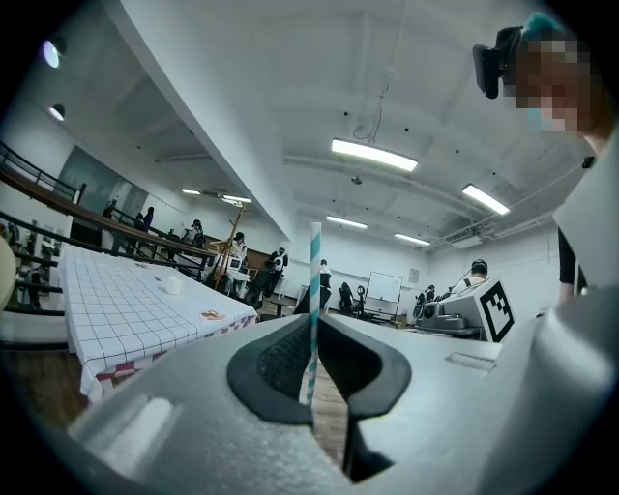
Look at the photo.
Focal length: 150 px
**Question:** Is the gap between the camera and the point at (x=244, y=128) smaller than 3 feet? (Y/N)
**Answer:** N

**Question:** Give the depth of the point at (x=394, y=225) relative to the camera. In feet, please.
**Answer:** 15.3 feet or so.

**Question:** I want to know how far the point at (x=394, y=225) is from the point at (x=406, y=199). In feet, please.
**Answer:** Just about 4.8 feet.

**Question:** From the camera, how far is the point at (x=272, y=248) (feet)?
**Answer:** Approximately 17.2 feet.

